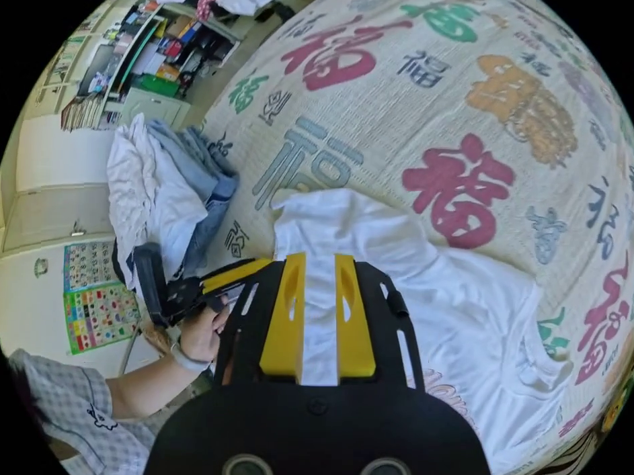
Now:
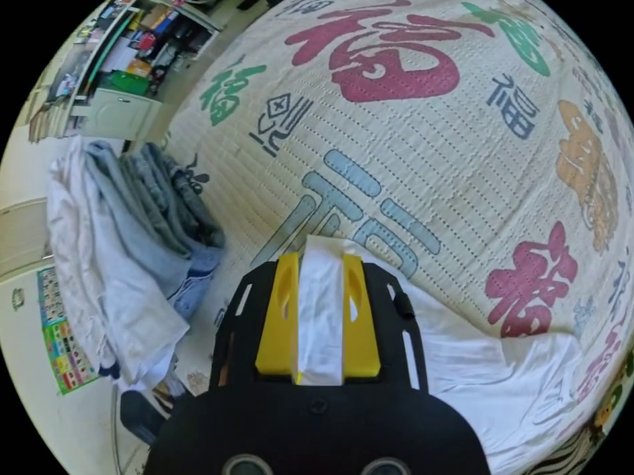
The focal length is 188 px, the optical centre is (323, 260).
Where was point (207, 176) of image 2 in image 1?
[231, 143]
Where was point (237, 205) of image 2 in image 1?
[249, 157]
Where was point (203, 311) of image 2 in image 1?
[218, 234]
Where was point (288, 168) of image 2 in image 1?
[278, 130]
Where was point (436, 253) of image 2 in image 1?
[361, 163]
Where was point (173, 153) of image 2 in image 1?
[208, 133]
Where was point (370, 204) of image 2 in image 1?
[321, 143]
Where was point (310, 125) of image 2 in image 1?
[290, 106]
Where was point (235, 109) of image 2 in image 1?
[250, 103]
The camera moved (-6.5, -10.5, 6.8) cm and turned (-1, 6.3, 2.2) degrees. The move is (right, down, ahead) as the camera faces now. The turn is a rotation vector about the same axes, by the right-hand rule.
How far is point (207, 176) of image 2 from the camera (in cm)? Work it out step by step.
Match in image 1: (231, 143)
Lens distortion: too large to triangulate
Estimated depth ≈ 17.6 cm
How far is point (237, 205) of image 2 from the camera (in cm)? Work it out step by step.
Match in image 1: (249, 157)
Lens distortion: too large to triangulate
Estimated depth ≈ 16.7 cm
